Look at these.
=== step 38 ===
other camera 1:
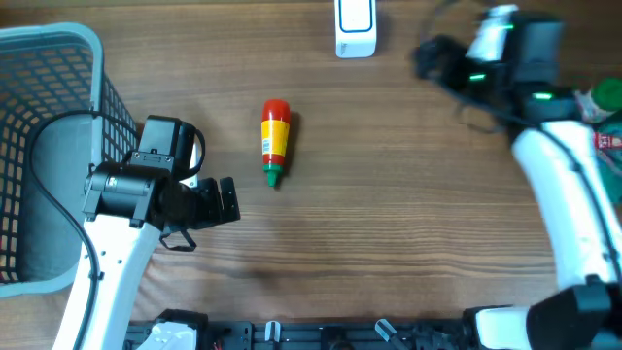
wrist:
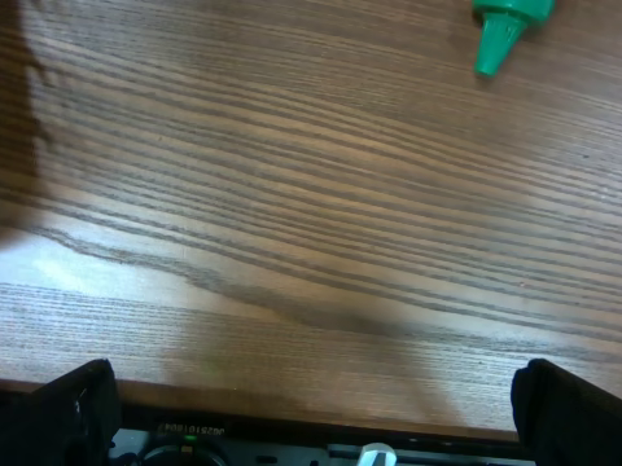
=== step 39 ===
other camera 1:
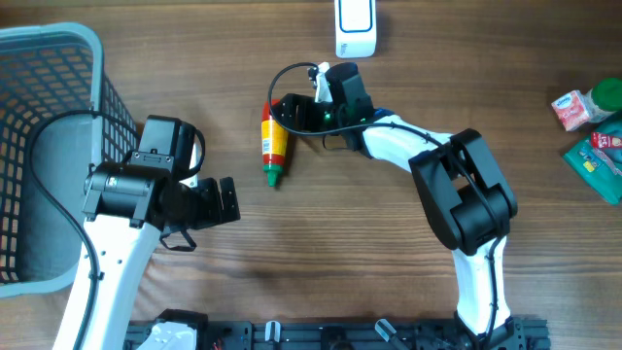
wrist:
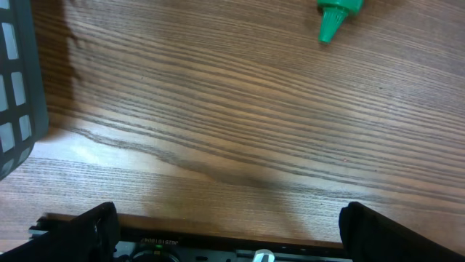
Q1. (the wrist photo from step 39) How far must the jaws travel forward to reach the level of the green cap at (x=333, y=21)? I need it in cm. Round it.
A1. Roughly 18 centimeters

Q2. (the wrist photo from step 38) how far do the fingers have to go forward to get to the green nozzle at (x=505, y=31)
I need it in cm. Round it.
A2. Roughly 18 centimeters

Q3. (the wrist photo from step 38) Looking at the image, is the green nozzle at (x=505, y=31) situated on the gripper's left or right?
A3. Right

